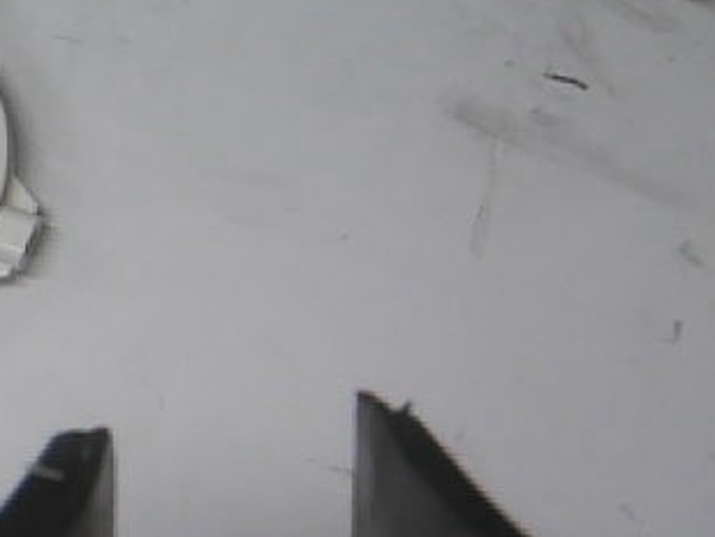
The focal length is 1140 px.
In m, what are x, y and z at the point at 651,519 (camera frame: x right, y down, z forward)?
(0.087, 0.075, 0.363)

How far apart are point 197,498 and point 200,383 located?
0.03 metres

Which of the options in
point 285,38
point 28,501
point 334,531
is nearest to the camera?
point 28,501

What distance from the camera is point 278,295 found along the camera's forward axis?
0.36m

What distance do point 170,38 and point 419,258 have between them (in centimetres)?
10.8

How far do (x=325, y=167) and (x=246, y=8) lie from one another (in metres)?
0.06

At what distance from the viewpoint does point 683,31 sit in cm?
39.7

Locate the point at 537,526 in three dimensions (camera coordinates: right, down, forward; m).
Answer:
(0.053, 0.077, 0.357)

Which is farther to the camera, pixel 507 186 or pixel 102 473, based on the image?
pixel 507 186

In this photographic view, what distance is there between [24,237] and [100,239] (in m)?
0.03

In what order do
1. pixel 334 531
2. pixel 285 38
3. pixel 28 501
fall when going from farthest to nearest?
pixel 285 38
pixel 334 531
pixel 28 501

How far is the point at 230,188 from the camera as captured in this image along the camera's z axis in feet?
1.18

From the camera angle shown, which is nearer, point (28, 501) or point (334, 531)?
point (28, 501)

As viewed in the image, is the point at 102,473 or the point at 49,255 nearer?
the point at 102,473

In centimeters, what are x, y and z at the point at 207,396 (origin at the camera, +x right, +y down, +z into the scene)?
(-4.6, 3.9, 34.7)

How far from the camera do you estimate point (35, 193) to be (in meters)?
0.35

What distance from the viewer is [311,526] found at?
345 millimetres

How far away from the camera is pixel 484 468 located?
0.36 metres

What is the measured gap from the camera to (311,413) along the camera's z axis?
0.35 m

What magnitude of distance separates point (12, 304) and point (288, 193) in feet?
0.31

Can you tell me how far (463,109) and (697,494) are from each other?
138 millimetres

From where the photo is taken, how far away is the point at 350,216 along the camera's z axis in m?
0.36

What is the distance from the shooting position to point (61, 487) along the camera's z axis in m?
0.10
